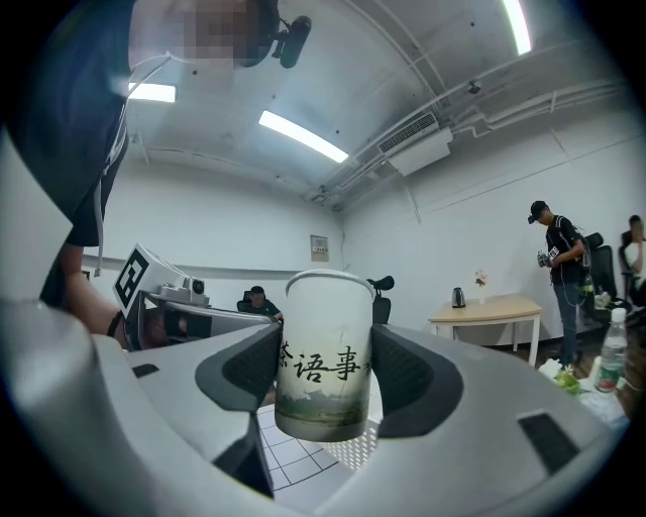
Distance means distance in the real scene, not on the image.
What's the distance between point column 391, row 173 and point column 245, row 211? Roughly 2.86 m
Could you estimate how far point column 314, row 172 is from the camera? Roughly 2.83 m
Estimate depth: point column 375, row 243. Roughly 3.01 m
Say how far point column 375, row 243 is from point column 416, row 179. Roughly 1.46 m
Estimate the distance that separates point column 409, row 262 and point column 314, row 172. Roughly 2.47 m
